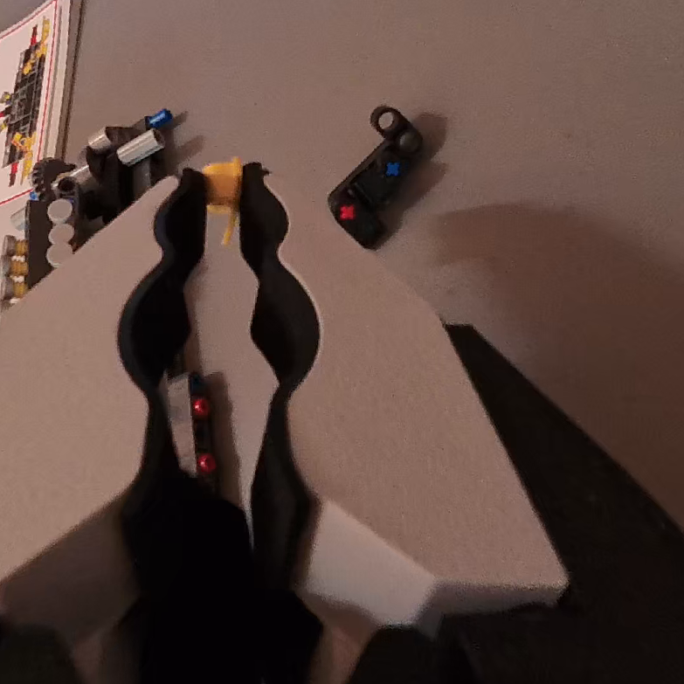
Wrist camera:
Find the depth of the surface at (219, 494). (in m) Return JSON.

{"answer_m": 0.197}

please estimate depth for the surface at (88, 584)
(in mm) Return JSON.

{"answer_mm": 67}

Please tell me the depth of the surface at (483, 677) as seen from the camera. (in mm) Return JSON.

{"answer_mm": 64}

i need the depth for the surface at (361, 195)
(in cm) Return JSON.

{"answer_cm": 18.7}

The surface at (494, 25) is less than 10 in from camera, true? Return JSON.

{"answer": true}

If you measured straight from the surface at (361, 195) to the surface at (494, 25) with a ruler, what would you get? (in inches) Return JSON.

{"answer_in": 2.4}

